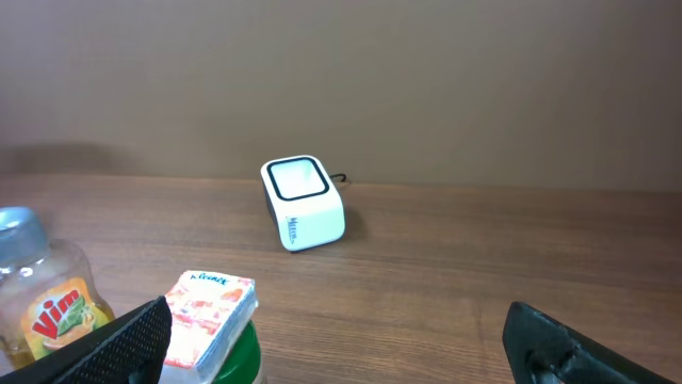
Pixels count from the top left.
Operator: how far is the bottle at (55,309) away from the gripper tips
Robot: 24.2 cm
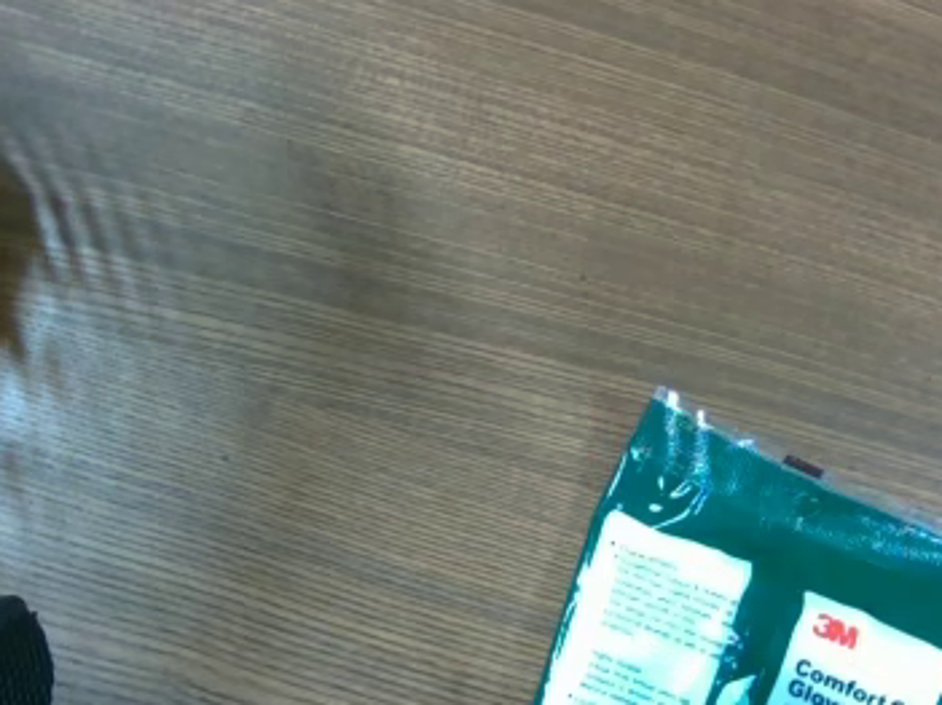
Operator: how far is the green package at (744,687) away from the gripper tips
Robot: 21.7 cm
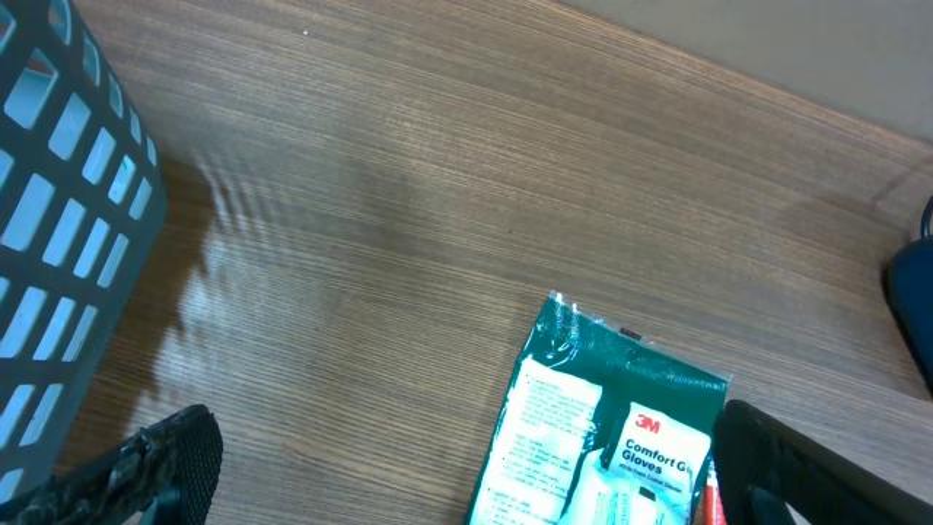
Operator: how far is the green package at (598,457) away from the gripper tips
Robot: 21.8 cm
